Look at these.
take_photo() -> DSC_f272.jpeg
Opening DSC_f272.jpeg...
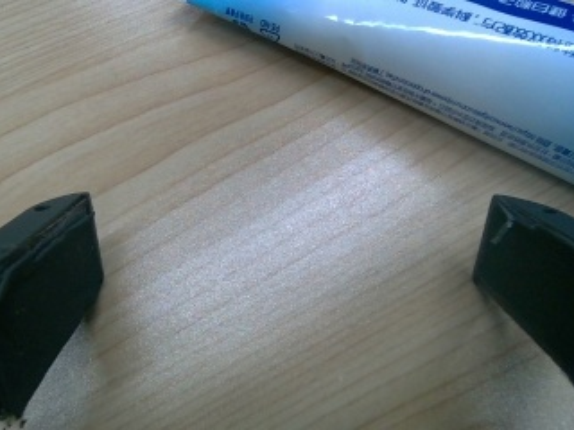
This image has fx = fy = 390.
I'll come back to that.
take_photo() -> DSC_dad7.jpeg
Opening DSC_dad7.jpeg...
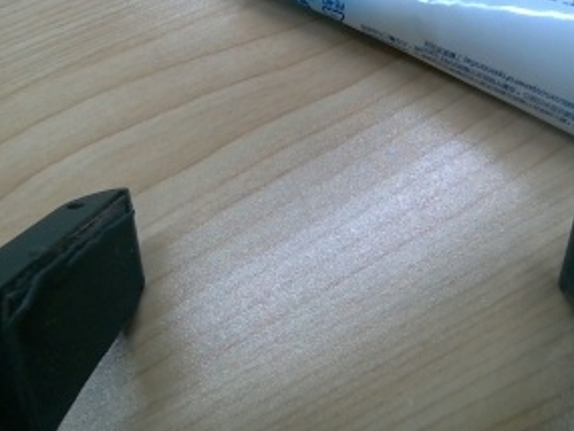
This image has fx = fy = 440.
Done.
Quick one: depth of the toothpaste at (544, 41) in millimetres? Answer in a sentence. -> Looking through the camera, the toothpaste at (544, 41) is about 90 millimetres away.
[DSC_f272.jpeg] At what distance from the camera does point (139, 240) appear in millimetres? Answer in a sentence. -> The camera sees point (139, 240) at a depth of 99 millimetres.
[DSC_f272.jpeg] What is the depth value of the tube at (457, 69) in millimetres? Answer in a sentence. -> The tube at (457, 69) sits 99 millimetres from the camera.
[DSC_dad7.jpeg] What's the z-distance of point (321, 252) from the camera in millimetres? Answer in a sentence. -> From the lens, point (321, 252) is about 101 millimetres away.
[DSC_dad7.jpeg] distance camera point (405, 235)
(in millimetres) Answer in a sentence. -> The camera depth at point (405, 235) is 102 millimetres.
